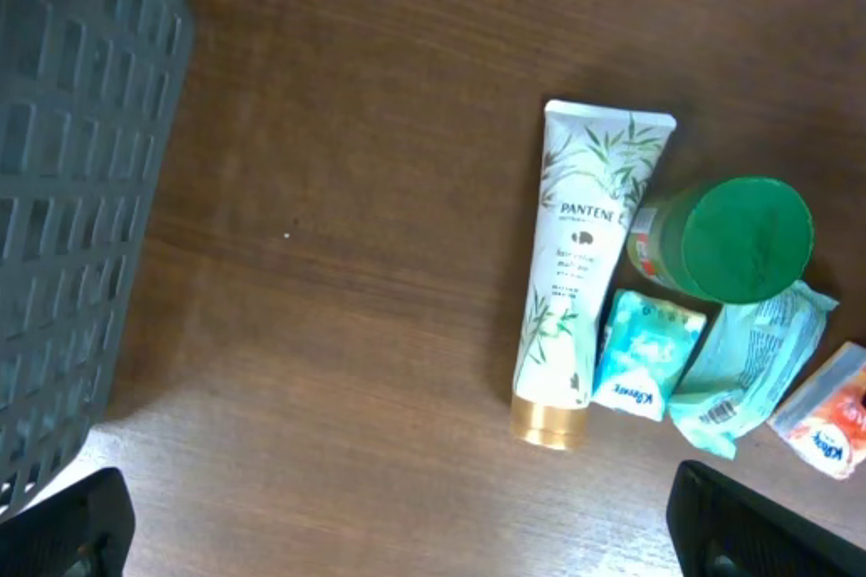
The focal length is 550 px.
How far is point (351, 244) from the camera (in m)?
0.368
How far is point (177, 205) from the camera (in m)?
0.368
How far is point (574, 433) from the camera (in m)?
0.338
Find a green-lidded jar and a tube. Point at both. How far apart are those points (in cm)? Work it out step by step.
Green-lidded jar: at (722, 237), depth ≈ 27.4 cm
Tube: at (606, 141), depth ≈ 32.6 cm
Gap across the image ≈ 7.5 cm
Depth gap = 32.6 - 27.4 = 5.2 cm
Distance = √(gap across the image² + depth gap²) = √(7.5² + 5.2²) = 9.1 cm
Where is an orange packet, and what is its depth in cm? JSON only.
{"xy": [823, 421], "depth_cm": 34.5}
